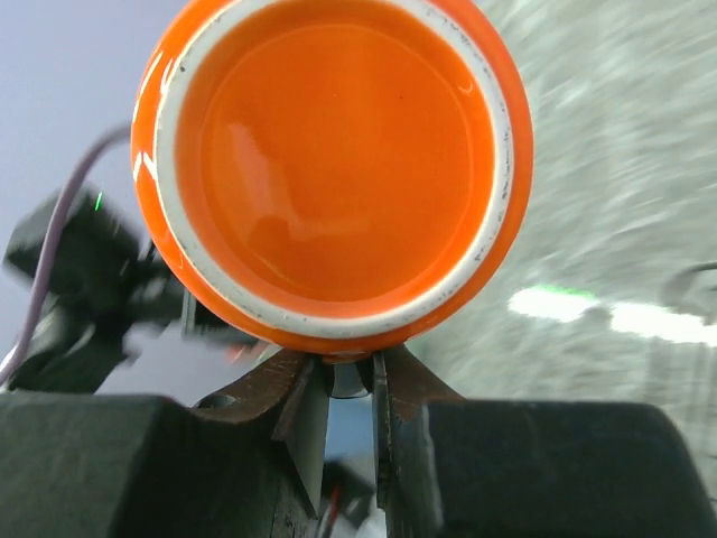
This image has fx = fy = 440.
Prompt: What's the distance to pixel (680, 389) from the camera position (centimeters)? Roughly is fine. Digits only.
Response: 36

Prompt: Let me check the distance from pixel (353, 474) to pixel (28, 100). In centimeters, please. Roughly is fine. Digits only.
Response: 71

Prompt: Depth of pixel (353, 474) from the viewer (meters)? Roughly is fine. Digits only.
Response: 0.61

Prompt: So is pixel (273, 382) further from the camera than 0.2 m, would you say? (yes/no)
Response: no

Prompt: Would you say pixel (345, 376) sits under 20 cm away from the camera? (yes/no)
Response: yes

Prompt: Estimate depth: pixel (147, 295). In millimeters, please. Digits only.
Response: 319

